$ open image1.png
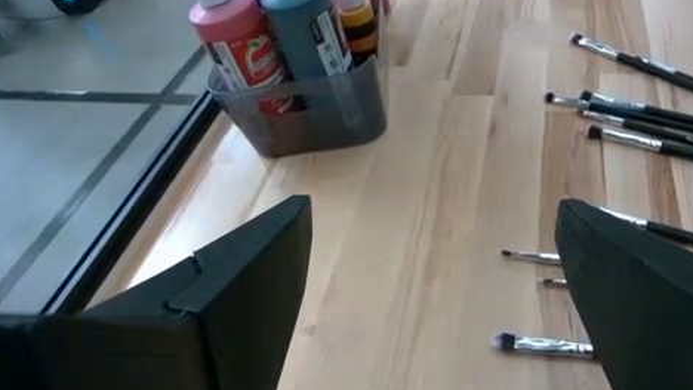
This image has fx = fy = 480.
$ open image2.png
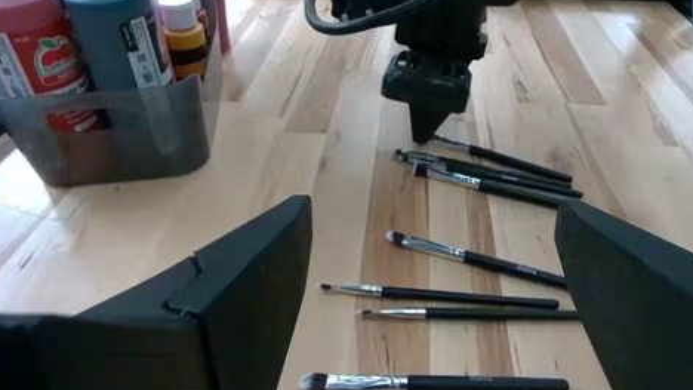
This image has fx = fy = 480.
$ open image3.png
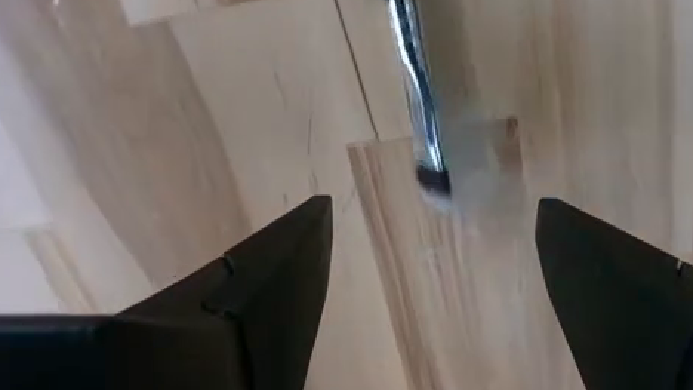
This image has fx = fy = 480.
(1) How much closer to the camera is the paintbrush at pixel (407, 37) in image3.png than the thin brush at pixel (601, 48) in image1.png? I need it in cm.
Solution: 32.1
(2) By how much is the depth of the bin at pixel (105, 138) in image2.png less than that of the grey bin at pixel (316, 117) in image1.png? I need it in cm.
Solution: 5.5
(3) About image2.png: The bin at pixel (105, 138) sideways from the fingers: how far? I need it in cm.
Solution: left: 21.3
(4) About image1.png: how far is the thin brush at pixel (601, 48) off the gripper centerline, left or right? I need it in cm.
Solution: right: 18.0
